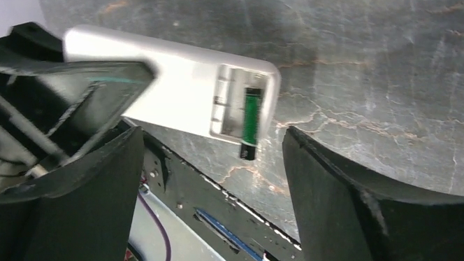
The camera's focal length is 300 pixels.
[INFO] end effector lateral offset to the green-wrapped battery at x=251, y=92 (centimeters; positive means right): +2.2
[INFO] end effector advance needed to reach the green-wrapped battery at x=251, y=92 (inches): 1.2
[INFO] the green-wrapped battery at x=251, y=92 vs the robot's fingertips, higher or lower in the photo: higher
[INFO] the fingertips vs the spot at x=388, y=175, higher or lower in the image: higher
